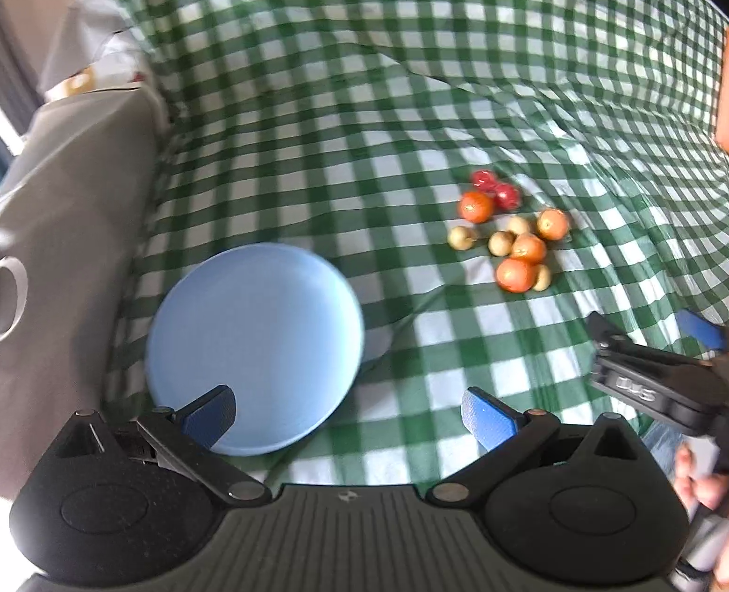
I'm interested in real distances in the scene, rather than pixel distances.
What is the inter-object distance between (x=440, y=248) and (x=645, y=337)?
25.8cm

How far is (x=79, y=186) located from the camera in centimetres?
25.0

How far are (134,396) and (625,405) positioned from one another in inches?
18.51

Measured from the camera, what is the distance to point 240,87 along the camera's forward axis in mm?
464

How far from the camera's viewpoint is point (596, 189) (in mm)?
399

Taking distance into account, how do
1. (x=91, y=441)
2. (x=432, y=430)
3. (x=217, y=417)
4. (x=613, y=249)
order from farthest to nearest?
(x=613, y=249)
(x=432, y=430)
(x=217, y=417)
(x=91, y=441)

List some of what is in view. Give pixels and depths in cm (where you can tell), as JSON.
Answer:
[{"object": "green checked cloth", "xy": [361, 111], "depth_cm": 46.9}, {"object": "grey covered armrest", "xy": [57, 204]}, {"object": "empty blue plate", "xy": [253, 344], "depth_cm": 29.5}]

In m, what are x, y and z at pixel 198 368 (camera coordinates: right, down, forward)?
(-0.147, 0.064, 0.280)

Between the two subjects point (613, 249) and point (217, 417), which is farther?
point (613, 249)

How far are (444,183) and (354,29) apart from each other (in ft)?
0.99

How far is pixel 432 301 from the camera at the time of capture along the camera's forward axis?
12.62 inches

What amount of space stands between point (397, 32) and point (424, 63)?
0.07 m

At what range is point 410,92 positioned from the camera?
46.8 centimetres

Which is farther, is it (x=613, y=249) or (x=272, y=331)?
(x=613, y=249)

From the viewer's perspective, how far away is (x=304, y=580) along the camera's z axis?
0.04 m

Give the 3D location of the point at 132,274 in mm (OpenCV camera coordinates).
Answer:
(-260, -26, 327)

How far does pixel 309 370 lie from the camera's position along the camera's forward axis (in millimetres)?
282

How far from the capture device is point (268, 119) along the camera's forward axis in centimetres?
47.2
